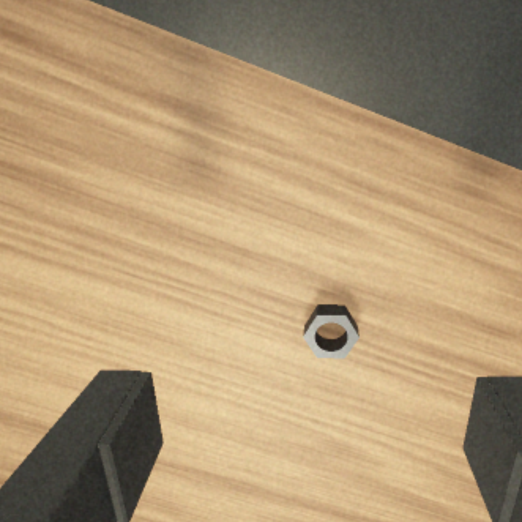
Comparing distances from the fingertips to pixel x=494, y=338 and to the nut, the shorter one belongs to the nut.
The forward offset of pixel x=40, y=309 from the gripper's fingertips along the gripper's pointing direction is 0.063 m.
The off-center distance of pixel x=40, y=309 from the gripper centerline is 0.096 m to the left.
